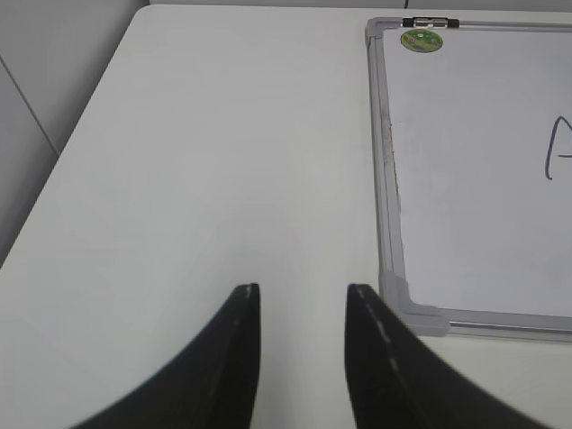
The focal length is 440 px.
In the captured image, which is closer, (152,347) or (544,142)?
(152,347)

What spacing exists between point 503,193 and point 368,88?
20.4 cm

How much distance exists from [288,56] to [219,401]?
0.563m

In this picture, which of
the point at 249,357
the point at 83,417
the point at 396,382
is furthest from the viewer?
the point at 83,417

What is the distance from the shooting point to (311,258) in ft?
1.256

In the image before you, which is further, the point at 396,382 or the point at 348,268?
the point at 348,268

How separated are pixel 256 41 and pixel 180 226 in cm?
32.4

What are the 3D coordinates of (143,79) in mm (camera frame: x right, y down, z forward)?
(-172, -163, 535)

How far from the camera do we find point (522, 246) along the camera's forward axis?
0.391 m

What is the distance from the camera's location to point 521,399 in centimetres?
31.6

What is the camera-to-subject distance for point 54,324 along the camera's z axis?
1.115ft

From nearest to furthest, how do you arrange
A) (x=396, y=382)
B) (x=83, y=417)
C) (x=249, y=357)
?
(x=396, y=382)
(x=249, y=357)
(x=83, y=417)

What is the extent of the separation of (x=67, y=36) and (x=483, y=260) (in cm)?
49.9

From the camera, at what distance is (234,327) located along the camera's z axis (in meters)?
0.092

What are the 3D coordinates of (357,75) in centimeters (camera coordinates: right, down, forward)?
(9.0, -17.7, 55.7)

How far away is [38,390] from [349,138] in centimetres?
35.8

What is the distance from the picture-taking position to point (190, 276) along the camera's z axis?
1.210ft

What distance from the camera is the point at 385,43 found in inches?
23.27

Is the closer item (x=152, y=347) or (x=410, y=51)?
(x=152, y=347)

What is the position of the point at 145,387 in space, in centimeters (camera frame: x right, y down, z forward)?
(-2.3, 2.8, 7.4)

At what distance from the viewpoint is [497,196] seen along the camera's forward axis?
42.7 cm

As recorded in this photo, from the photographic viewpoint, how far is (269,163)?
17.89 inches

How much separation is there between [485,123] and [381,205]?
0.178m
